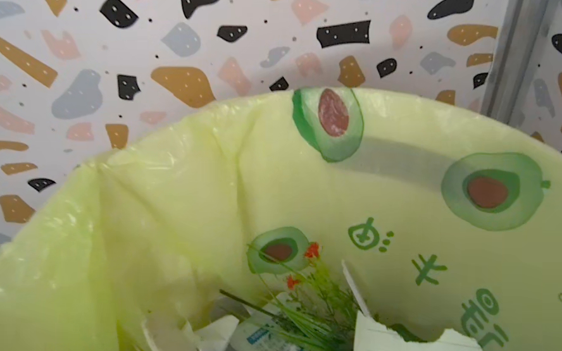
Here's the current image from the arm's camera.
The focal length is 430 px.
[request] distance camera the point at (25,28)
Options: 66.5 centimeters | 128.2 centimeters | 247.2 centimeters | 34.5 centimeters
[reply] 34.5 centimeters
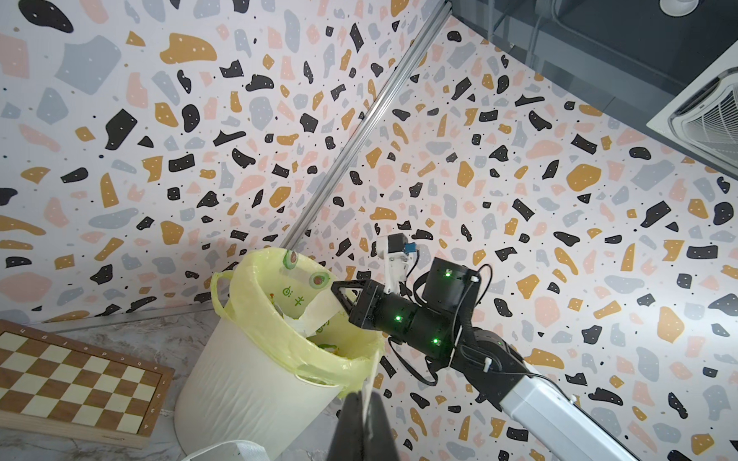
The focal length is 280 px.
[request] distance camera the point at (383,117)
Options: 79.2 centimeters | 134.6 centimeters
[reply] 79.2 centimeters
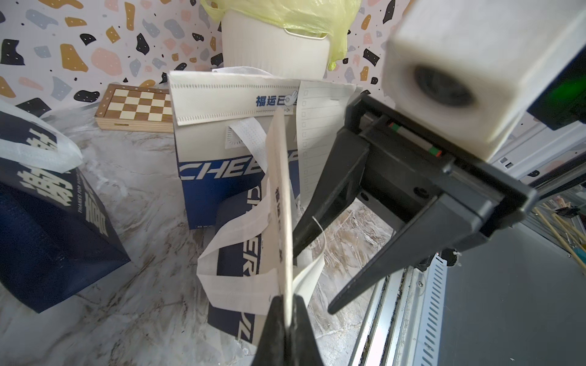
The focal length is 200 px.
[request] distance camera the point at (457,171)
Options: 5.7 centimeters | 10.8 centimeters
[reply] 10.8 centimeters
